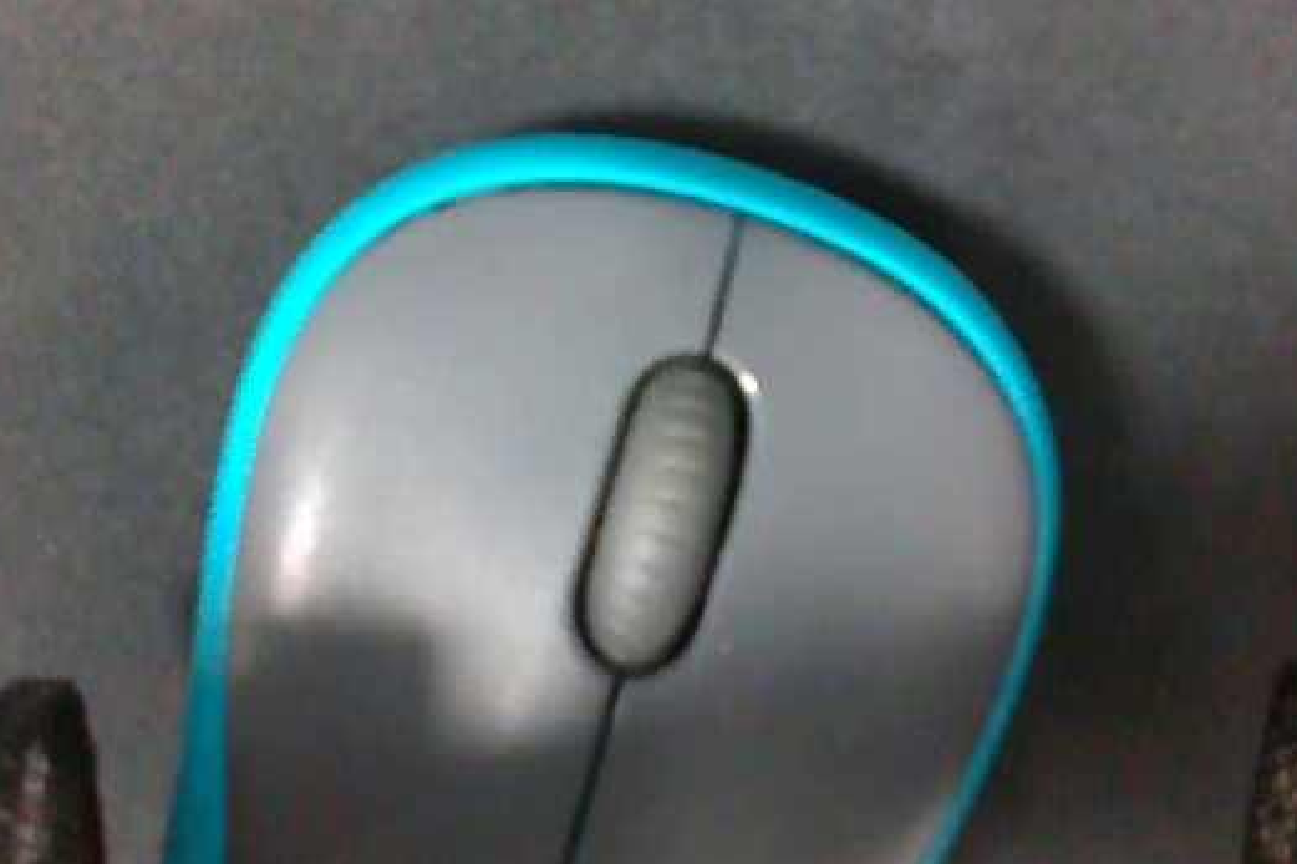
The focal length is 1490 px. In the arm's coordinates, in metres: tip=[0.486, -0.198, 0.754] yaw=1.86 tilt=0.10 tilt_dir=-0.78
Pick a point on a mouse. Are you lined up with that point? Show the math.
Mouse: pixel (628, 563)
Going straight down, the gripper lands at: (667, 791)
Gap right in the picture: about -0.003 m
Gap up in the picture: about 0.029 m
Picture right, in the arm's axes = (cos(yaw), sin(yaw)) = (cos(1.86), sin(1.86)) = (-0.285, 0.958)
Picture up, in the arm's axes = (-sin(yaw), cos(yaw)) = (-0.958, -0.285)
Move = gap right * picture right + gap up * picture up = -0.003 * (-0.285, 0.958) + 0.029 * (-0.958, -0.285) = (-0.027, -0.011) m
Target = tip + move = (0.486, -0.198) + (-0.027, -0.011) = (0.459, -0.209) m
Length of the move = sqrt((-0.027)^2 + (-0.011)^2) = 0.029 m
Lined up (within 0.02 m)? 0.029 >= 0.02, so no
